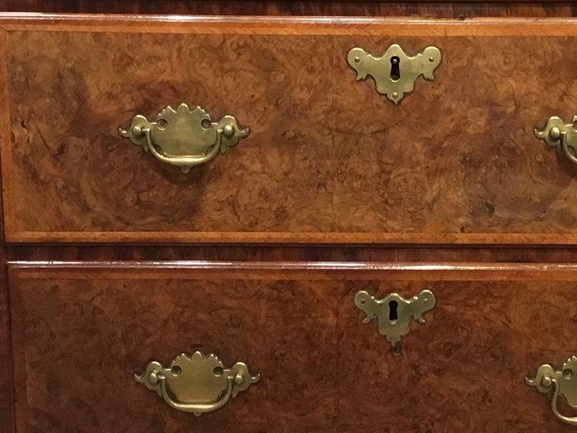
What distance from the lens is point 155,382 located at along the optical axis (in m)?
1.04

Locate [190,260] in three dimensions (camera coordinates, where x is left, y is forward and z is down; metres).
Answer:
(0.09, 1.02, 0.04)

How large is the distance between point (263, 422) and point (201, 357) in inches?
3.4

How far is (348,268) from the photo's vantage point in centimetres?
101

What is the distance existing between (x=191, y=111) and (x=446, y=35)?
0.24 meters

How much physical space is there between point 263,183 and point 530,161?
0.80 ft

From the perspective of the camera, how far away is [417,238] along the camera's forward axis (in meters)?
0.99

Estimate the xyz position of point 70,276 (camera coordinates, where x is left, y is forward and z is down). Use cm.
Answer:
(20, 103, 6)

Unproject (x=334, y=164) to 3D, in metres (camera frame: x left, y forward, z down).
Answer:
(-0.04, 0.99, -0.05)

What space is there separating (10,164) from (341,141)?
0.97 feet

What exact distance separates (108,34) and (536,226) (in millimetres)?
421

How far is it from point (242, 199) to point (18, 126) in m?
0.21

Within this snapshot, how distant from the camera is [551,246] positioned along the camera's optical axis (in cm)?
98

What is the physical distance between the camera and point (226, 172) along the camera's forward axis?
100cm

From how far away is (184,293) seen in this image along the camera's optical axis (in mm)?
1027

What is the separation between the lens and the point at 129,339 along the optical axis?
1.04m

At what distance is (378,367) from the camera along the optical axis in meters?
1.03

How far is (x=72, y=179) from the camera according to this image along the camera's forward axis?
1.00 meters
